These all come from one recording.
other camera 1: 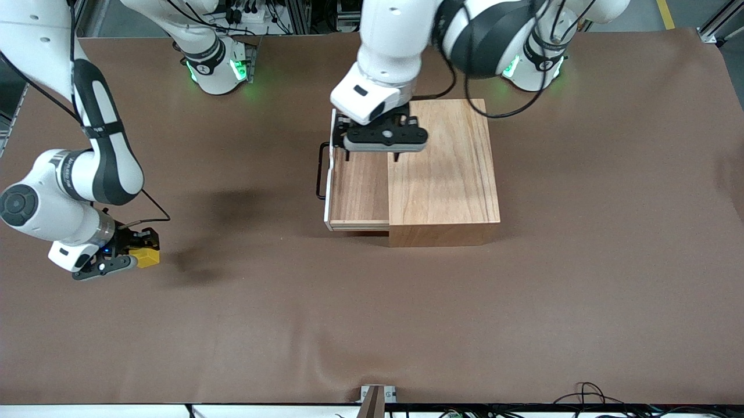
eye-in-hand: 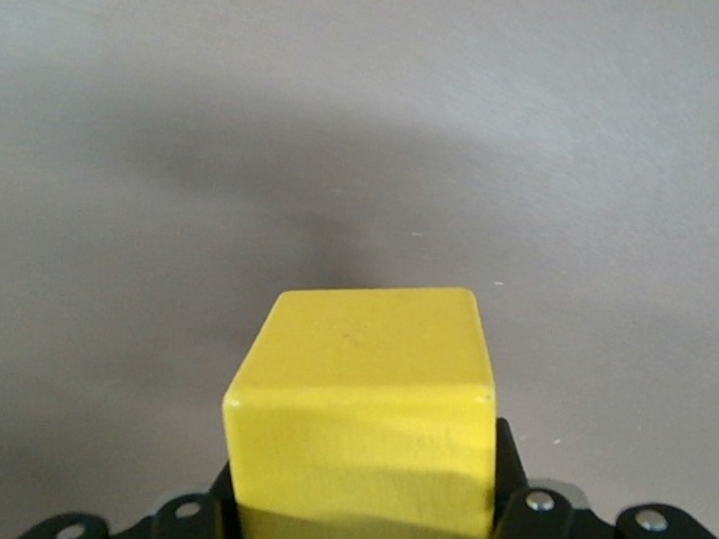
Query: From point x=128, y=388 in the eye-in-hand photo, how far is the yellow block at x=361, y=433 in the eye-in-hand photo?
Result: 20.8cm
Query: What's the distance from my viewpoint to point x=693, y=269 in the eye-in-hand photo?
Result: 25.6cm
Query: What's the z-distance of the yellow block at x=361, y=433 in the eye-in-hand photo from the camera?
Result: 11.9cm
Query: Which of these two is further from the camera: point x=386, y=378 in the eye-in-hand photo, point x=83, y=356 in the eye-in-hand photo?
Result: point x=83, y=356 in the eye-in-hand photo
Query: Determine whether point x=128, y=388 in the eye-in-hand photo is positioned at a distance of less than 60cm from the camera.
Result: yes
